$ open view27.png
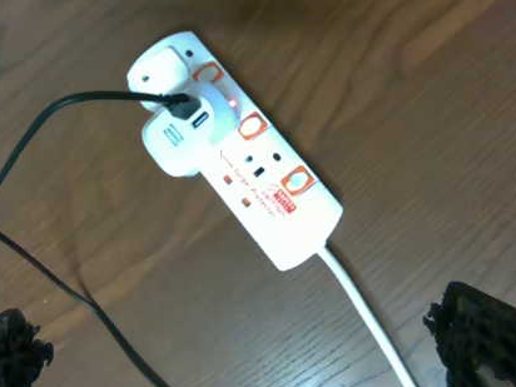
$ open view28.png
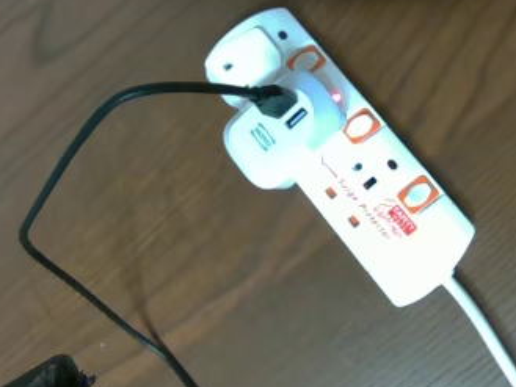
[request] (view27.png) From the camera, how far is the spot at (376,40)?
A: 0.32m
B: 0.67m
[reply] A
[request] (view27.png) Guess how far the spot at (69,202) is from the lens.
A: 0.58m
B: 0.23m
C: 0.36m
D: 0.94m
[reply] C
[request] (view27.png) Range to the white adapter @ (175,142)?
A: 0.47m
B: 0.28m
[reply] B
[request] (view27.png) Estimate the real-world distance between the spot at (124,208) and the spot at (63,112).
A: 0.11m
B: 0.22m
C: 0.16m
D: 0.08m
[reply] A
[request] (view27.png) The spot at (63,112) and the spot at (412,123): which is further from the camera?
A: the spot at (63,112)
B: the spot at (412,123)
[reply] A
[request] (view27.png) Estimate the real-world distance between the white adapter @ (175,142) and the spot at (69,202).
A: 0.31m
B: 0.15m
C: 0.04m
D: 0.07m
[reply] B
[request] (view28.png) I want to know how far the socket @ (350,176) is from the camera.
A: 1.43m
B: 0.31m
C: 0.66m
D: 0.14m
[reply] B
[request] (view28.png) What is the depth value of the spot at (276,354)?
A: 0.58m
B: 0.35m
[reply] B
